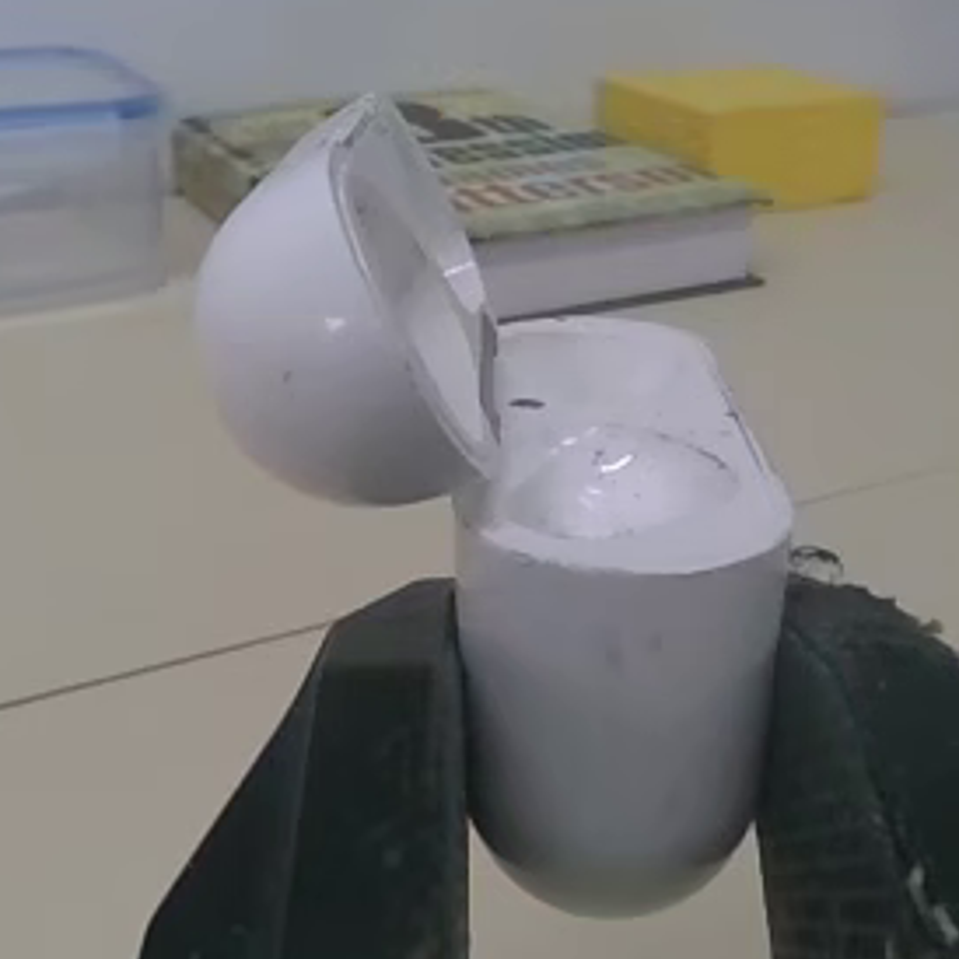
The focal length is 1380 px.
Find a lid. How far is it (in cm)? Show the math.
Position in the image: (341, 299)
Endpoints: (287, 154), (403, 502)
Size in pixels = sqrt((403 - 287)^2 + (502 - 154)^2) = 367 px
Actual size ≈ 2.1 cm
Distance = focal length * actual size / size in pixels = 1380 * 2.1 / 367 = 7.9 cm
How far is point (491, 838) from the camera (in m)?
0.088
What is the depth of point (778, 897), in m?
0.081
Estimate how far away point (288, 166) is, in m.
0.078
